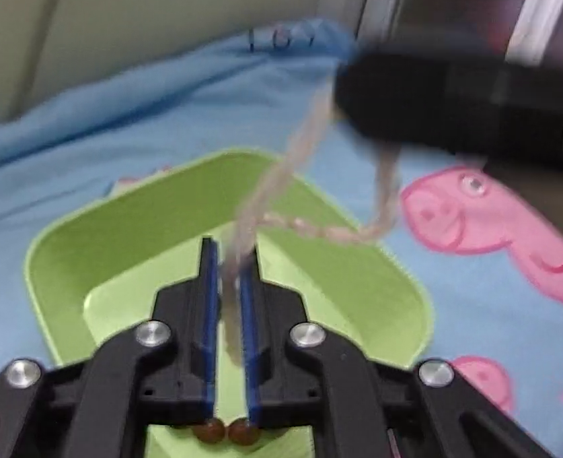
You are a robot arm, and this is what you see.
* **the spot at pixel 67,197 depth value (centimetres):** 27
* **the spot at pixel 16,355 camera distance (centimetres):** 20
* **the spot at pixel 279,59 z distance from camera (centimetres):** 40
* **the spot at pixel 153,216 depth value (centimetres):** 24
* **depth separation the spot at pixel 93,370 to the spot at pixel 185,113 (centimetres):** 28
